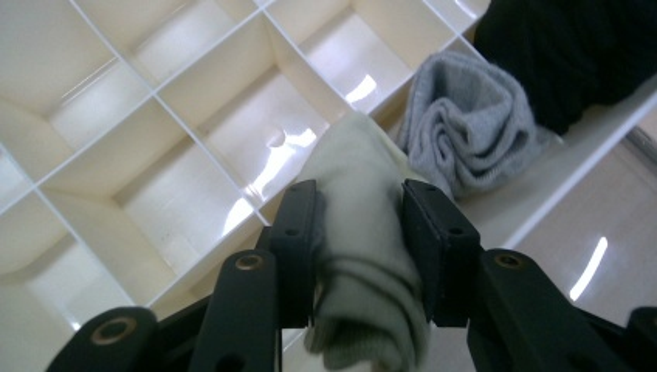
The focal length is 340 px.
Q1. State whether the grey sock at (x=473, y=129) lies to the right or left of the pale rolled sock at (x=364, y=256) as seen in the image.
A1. right

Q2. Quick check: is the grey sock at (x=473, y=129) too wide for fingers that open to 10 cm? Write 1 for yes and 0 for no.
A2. 0

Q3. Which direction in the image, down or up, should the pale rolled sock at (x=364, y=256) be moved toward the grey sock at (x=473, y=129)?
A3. up

